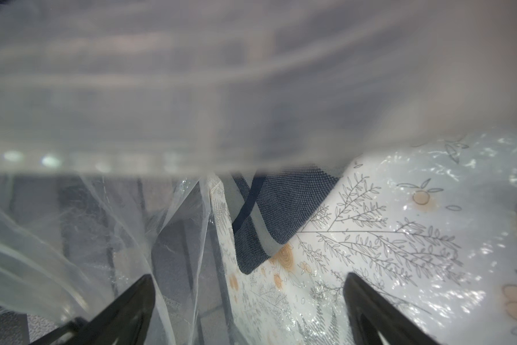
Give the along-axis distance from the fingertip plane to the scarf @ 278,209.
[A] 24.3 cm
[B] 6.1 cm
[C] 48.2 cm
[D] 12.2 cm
D
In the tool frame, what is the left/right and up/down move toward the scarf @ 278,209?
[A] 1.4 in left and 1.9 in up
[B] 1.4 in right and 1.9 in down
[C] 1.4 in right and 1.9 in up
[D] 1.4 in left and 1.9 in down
B
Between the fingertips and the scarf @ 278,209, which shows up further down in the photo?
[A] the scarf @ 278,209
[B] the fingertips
B
